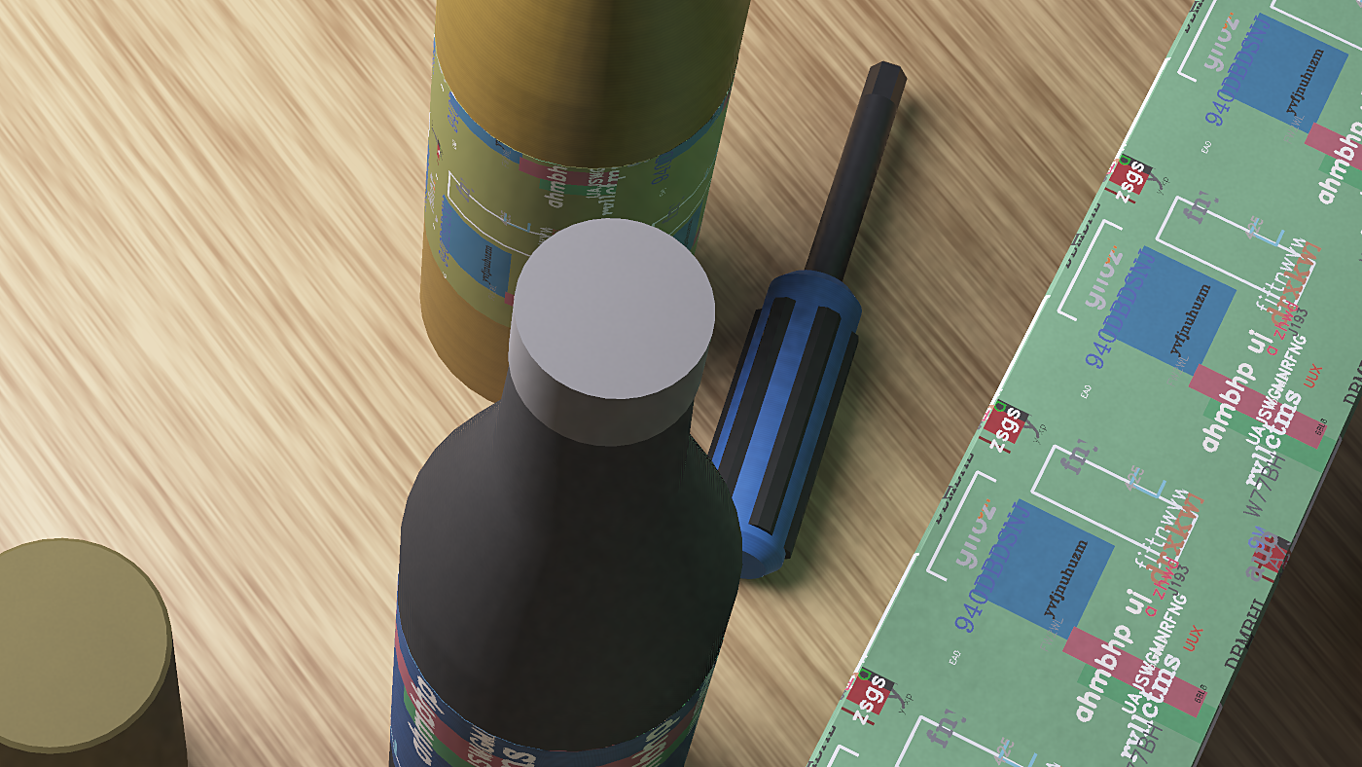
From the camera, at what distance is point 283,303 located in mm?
727

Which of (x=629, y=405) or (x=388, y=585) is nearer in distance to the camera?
(x=629, y=405)

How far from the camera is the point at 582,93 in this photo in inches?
23.40

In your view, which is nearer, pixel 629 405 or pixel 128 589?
pixel 629 405

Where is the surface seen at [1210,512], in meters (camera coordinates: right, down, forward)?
(0.085, 0.021, 0.515)

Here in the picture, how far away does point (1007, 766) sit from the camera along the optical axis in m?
0.493

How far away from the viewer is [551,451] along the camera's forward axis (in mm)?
492

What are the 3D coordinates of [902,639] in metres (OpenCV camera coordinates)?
(0.035, 0.040, 0.500)

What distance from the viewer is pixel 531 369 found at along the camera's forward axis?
47.4 centimetres

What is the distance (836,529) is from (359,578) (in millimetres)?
107

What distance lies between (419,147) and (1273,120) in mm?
257

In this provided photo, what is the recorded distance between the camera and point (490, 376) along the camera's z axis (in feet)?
2.328

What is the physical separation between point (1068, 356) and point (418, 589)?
0.118 m

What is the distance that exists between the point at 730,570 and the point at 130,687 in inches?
4.95

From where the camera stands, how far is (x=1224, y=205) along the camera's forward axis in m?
0.540

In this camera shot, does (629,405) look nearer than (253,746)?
Yes

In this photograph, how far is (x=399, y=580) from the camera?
565mm

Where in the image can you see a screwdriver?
(801,353)
